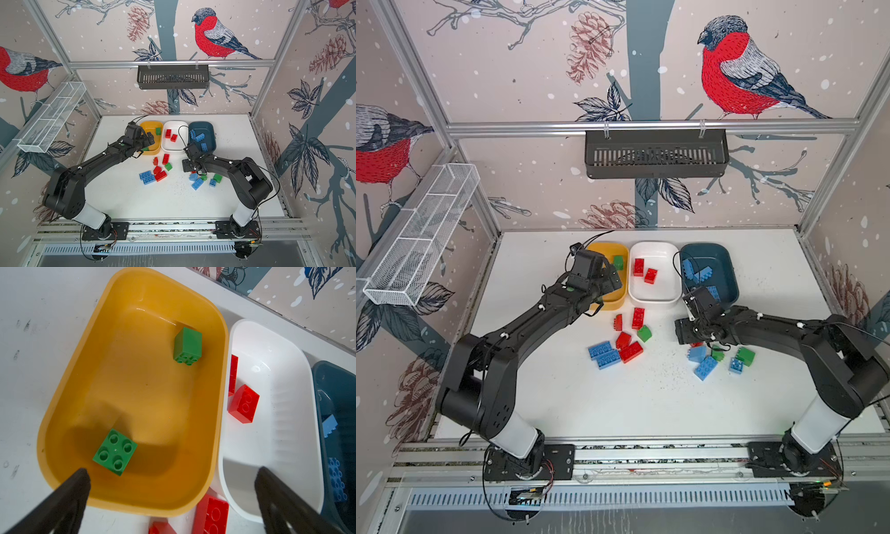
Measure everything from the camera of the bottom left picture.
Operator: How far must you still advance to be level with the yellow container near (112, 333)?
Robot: The yellow container near (112, 333) is 183mm ahead.
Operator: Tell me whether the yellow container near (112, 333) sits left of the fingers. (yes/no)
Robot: yes
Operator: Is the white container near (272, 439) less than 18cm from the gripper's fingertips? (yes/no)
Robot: no
